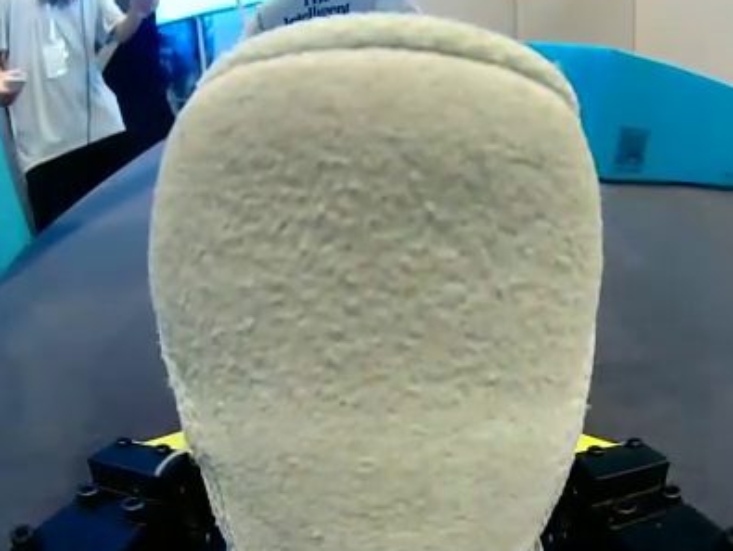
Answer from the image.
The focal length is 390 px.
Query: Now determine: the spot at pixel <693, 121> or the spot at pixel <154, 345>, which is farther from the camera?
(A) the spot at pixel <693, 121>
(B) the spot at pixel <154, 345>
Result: A
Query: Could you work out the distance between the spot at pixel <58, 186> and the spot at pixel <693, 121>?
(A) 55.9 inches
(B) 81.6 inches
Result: A
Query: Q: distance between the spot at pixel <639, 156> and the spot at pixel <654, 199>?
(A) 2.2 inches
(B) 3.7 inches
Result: A
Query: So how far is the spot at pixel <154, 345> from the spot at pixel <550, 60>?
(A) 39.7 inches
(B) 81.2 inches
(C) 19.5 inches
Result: C
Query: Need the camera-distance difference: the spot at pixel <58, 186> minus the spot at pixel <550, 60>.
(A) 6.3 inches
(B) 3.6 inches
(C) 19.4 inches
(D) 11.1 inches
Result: C
